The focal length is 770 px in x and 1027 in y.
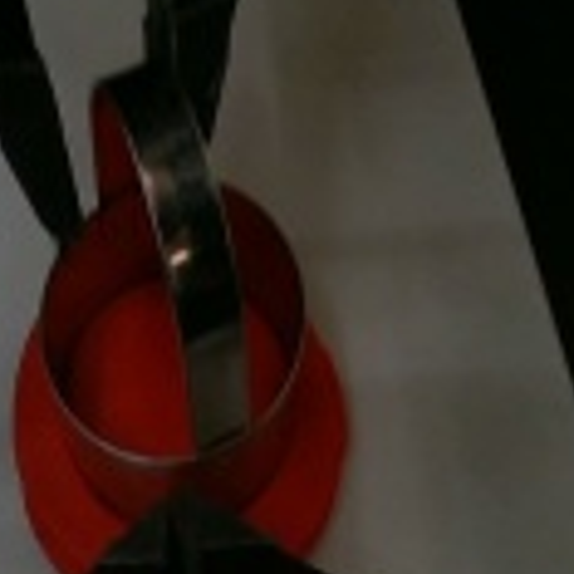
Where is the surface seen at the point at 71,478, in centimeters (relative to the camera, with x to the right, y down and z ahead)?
(-4.3, 2.9, 14.8)

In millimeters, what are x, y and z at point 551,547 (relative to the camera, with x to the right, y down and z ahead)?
(55, 41, 168)

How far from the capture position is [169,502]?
0.137 meters

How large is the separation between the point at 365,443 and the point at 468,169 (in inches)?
2.79

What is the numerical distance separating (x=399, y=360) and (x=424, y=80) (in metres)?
0.073

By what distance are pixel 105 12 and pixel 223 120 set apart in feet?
0.172

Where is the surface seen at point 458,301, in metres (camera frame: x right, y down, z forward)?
(0.041, 0.003, 0.197)

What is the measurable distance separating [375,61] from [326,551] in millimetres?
117

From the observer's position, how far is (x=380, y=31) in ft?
0.795

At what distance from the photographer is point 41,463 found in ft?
0.494

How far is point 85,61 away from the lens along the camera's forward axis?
0.233 m

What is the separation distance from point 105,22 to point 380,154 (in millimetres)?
91

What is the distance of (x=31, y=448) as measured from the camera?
15.2cm

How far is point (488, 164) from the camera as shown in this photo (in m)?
0.219

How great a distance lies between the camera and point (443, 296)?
0.198 m

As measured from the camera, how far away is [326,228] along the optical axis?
0.676ft

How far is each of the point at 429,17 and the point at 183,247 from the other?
0.147 meters

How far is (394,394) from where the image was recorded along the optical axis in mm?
184
